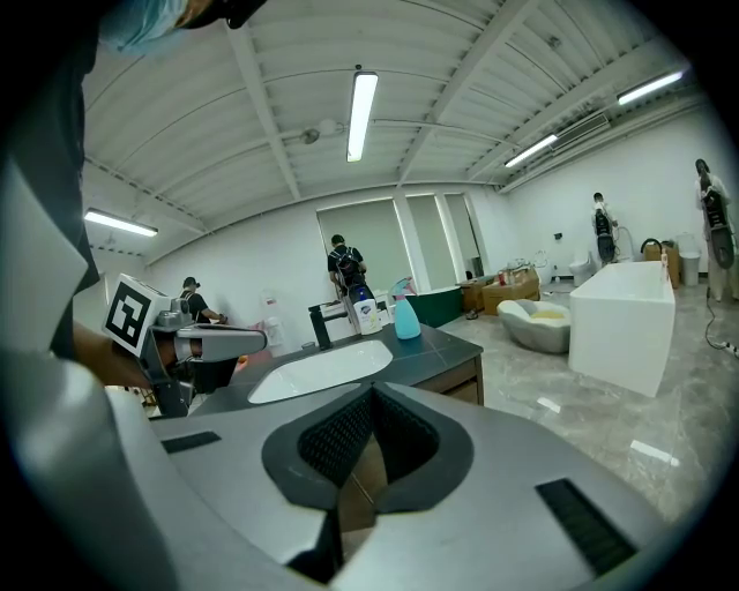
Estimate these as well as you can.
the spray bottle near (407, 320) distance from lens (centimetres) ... 56.3
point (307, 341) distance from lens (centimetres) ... 295.4
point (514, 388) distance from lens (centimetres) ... 97.8
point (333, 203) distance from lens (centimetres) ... 299.6
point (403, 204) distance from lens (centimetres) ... 324.3
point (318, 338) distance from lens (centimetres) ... 71.2
